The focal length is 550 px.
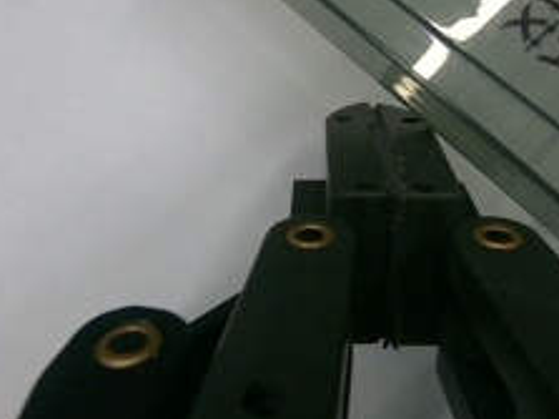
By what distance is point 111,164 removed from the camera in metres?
0.127

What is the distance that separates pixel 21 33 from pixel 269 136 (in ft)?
0.254

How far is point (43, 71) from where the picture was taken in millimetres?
141

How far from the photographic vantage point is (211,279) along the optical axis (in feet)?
0.370

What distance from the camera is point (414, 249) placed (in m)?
0.083

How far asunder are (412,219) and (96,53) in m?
0.096

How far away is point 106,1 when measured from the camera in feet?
0.475

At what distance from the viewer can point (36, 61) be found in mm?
143

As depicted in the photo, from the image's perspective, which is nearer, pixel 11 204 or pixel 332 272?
pixel 332 272

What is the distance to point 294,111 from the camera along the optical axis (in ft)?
0.397

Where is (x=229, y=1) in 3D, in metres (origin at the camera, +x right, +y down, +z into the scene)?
(-0.012, -0.052, 0.135)

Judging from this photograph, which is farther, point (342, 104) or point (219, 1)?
point (219, 1)

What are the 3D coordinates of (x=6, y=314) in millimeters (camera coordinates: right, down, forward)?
(-56, 22, 121)

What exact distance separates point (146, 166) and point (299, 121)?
36 millimetres

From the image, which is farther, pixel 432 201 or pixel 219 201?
pixel 219 201

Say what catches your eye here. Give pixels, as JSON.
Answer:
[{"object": "lid", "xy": [557, 11]}]

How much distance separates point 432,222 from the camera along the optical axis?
0.269ft

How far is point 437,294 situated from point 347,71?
0.051 meters
